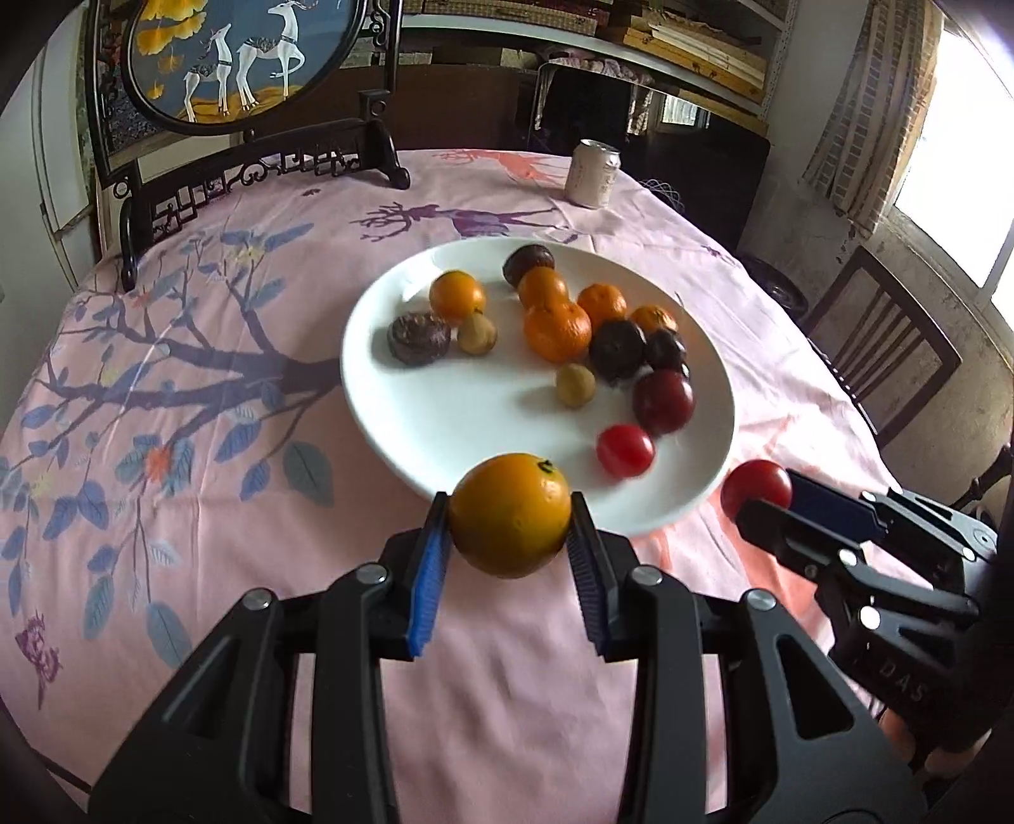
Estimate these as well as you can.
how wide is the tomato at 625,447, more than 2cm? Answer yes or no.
yes

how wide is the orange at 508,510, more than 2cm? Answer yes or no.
yes

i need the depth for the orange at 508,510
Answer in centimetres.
It's roughly 9.8cm from the lens.

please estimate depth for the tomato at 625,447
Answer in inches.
That's 7.7in.

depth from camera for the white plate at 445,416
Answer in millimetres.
I'd say 221mm.

